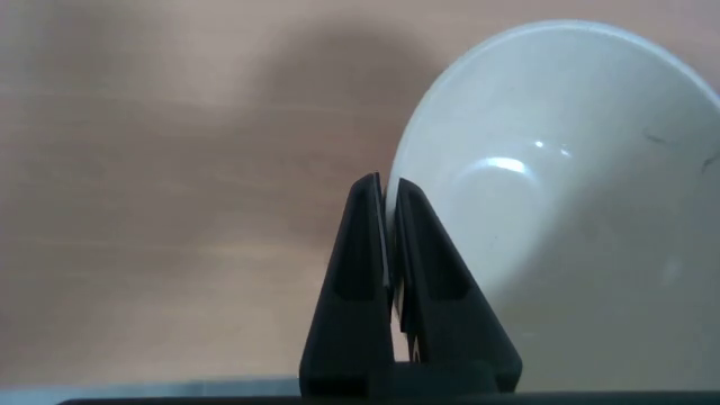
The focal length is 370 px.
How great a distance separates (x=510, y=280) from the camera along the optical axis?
0.549 feet

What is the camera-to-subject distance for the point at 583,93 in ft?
0.47

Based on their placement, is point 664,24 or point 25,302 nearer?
point 25,302

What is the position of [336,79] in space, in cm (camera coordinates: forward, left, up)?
(22.8, 1.4, 7.9)

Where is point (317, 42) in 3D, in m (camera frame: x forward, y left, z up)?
(0.230, 0.026, 0.103)

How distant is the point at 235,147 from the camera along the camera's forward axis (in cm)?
21.3

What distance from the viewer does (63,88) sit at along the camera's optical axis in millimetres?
204

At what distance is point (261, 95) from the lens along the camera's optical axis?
22.0 cm

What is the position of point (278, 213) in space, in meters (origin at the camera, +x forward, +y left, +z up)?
(0.210, 0.046, -0.003)

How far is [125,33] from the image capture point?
8.42 inches

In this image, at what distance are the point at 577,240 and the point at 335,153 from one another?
0.440 feet

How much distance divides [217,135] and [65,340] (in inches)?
5.17

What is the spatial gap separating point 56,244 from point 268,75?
5.79 inches

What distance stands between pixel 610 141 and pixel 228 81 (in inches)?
7.88

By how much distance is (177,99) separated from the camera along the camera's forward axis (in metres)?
0.21

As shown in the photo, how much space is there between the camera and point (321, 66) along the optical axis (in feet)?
0.75

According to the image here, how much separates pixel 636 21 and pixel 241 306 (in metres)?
0.33

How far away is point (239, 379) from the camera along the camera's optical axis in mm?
194

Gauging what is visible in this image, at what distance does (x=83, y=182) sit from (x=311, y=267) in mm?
132
